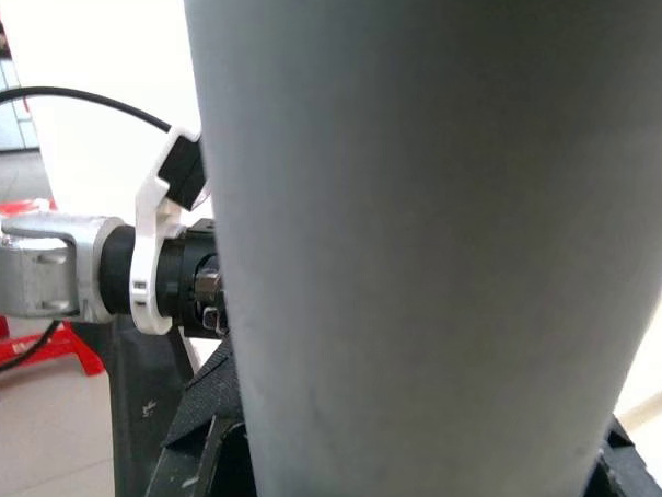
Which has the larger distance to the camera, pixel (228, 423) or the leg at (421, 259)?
Pixel (228, 423).
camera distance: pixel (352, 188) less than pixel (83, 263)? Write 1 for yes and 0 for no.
1
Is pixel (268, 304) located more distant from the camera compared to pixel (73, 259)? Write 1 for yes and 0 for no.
0
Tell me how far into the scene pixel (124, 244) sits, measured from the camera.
Roughly 234 mm.
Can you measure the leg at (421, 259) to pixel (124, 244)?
Roughly 226 mm.
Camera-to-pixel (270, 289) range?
Roughly 51 mm.
